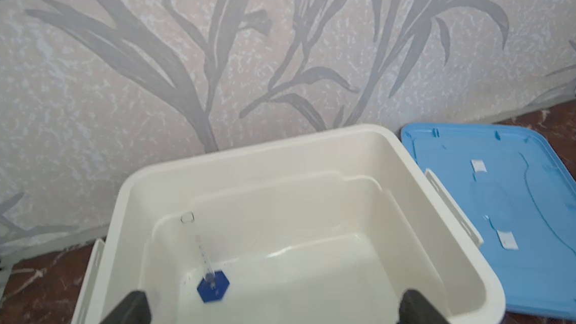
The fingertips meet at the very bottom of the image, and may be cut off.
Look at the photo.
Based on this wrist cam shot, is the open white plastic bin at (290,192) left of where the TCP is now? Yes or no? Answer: No.
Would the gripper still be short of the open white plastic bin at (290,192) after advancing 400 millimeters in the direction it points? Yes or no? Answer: No.
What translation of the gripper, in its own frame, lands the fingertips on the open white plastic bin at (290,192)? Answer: 25 millimeters right, 196 millimeters down, 296 millimeters forward.
